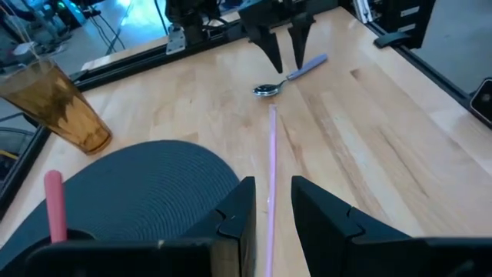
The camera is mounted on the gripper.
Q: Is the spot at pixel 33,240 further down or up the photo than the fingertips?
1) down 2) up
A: 1
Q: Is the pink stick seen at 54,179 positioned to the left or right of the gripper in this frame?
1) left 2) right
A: 1
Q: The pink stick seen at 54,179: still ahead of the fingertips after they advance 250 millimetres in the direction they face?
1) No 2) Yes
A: 1
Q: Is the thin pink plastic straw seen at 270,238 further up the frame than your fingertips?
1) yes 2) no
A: 2
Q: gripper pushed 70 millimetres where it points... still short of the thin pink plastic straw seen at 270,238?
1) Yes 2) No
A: 1
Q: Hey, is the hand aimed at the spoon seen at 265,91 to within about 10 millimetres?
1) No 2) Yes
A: 1
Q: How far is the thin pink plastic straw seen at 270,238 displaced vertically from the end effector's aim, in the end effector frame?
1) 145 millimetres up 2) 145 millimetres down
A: 2
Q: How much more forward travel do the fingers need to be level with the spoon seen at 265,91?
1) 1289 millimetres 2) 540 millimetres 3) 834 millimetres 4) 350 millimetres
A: 4
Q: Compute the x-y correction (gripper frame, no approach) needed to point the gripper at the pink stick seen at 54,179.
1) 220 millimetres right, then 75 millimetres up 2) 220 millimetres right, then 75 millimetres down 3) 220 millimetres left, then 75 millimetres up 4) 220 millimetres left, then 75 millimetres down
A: 4
